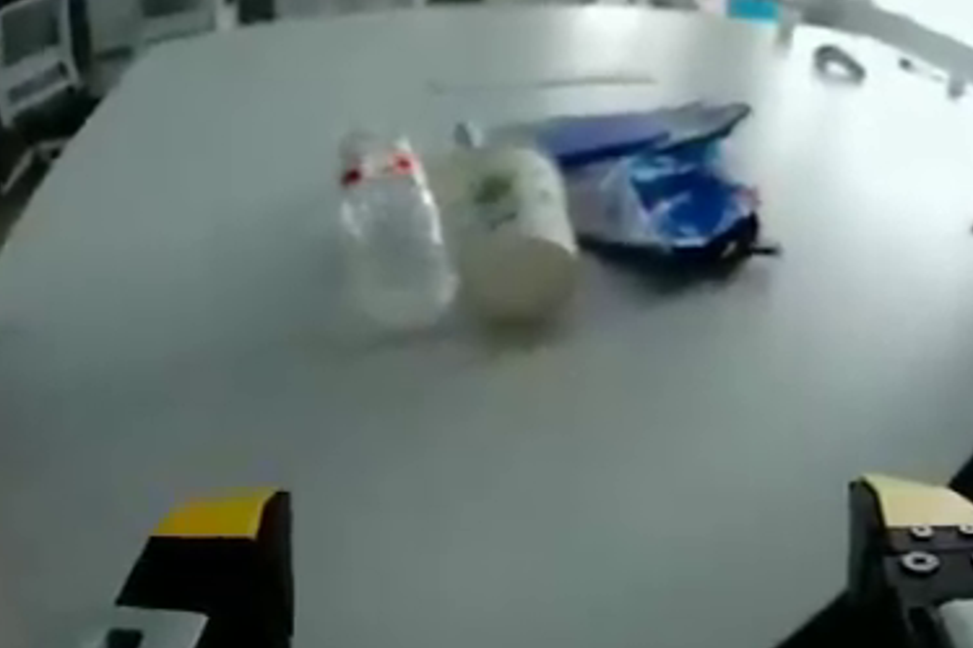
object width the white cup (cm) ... 5.5
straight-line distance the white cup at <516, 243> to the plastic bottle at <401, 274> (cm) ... 5.9
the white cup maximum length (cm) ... 9.5
